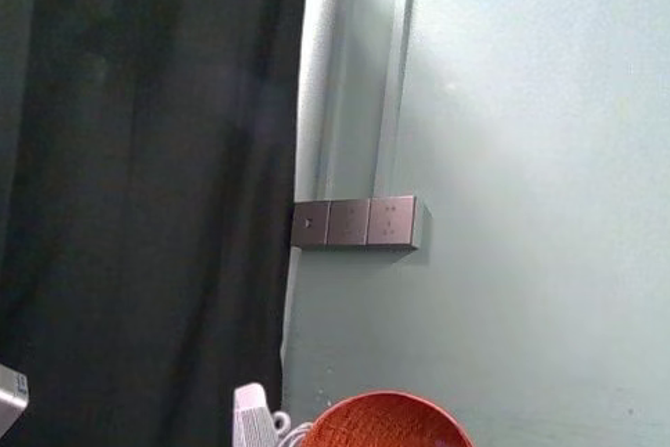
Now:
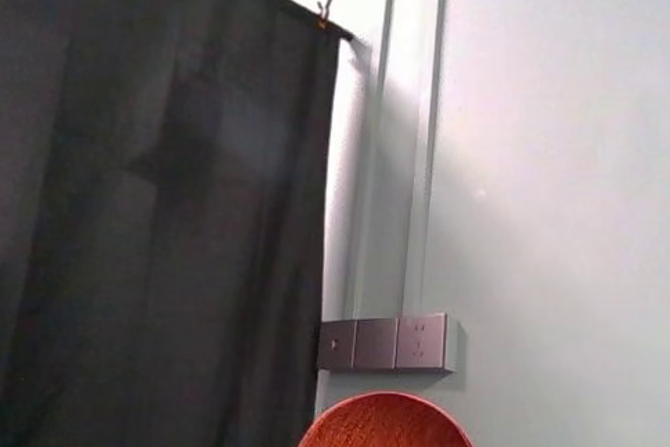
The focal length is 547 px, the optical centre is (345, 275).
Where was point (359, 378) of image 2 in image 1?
[331, 254]
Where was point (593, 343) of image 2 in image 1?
[542, 224]
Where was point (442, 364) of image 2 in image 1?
[409, 242]
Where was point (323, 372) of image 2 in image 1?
[295, 250]
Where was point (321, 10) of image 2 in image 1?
out of view
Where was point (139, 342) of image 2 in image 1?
[126, 214]
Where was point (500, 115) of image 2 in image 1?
[474, 9]
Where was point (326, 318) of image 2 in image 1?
[299, 198]
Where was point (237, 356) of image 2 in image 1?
[217, 232]
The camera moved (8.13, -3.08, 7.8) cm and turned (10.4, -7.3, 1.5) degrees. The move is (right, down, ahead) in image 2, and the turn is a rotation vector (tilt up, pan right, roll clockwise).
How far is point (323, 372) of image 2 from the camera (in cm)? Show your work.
Same point in image 1: (295, 250)
Lens distortion: small
Corrected for the turn = (295, 250) rotated by (-10.4, 7.3, -1.5) degrees = (366, 350)
Shift in x = 366 - 323 = 43 px
Pixels from centre = 366 - 345 = 21 px
Depth = (focal length × move right - pixels from centre × move ahead) / shift = (547 × 8.13 - 21 × 7.8) / 43 = (4447.11 - 163.8) / 43 = 4283.31 / 43 = 99.6 cm
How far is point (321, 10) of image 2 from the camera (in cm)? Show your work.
Same point in image 1: out of view, so can't triangulate
Depth by eye ≈ 118.9 cm
